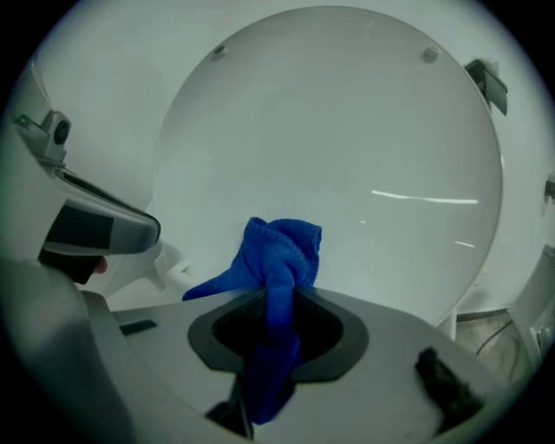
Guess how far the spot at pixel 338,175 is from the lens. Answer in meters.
0.11 meters
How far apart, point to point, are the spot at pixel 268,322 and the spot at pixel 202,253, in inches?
4 inches
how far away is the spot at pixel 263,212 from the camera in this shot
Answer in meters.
0.13 meters
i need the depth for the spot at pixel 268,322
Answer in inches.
3 inches
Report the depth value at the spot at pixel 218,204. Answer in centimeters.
14 centimeters
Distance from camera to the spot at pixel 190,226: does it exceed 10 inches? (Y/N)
N
